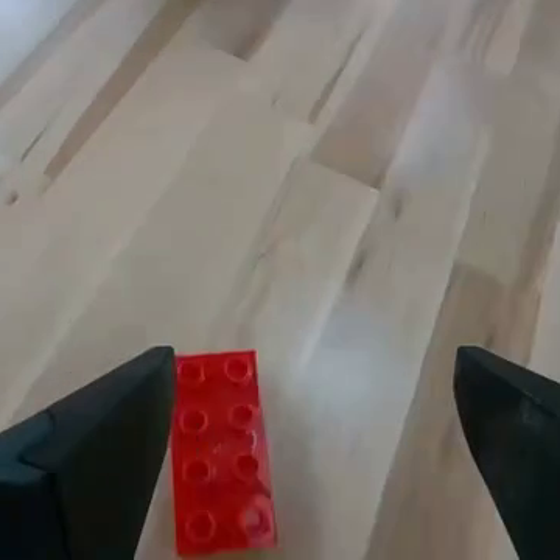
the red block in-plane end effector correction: left by 0.026 m, down by 0.065 m
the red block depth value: 0.159 m
